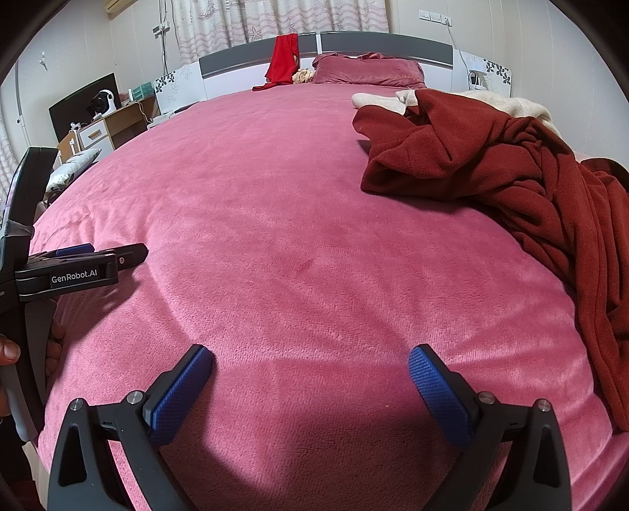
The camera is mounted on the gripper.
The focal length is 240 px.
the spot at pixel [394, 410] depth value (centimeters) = 8.2
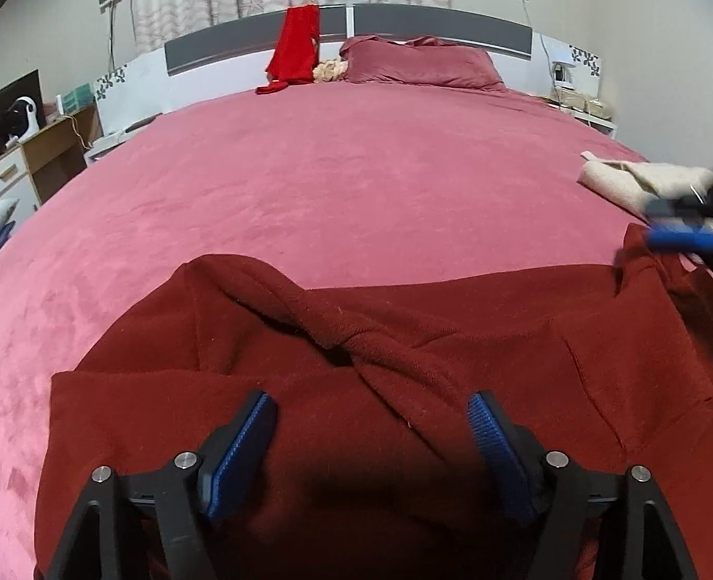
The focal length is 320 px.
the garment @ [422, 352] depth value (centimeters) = 12.5
